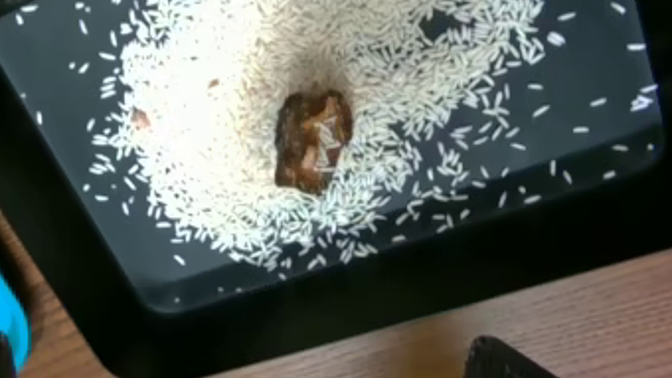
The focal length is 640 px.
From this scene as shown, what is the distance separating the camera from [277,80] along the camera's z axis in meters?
0.263

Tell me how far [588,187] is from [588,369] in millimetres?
104

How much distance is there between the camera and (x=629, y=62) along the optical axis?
26.9 cm

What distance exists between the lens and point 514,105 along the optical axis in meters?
0.275

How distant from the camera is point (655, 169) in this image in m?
0.291

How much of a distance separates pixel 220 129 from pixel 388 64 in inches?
2.98

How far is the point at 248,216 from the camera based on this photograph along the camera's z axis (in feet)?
0.968

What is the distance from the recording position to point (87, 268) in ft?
0.964

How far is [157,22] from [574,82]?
6.70 inches

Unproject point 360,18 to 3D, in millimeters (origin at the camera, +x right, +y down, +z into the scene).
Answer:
(9, -67, 254)

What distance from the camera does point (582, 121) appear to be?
0.280 metres

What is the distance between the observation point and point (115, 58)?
0.258 m

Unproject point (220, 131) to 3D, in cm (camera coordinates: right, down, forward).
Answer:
(-5.0, -2.5, 27.3)

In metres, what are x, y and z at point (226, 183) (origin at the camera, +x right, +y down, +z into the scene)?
(-0.050, -0.003, 0.286)

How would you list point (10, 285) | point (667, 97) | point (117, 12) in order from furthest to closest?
point (10, 285) > point (667, 97) > point (117, 12)

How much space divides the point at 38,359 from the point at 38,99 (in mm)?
154

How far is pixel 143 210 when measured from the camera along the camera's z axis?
0.962ft

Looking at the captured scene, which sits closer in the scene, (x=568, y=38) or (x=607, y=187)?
(x=568, y=38)

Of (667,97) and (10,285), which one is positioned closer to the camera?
(667,97)

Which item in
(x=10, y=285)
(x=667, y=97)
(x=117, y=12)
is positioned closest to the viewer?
(x=117, y=12)

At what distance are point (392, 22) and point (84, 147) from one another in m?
0.145

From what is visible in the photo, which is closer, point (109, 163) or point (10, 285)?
point (109, 163)

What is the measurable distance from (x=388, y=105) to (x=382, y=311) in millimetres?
90
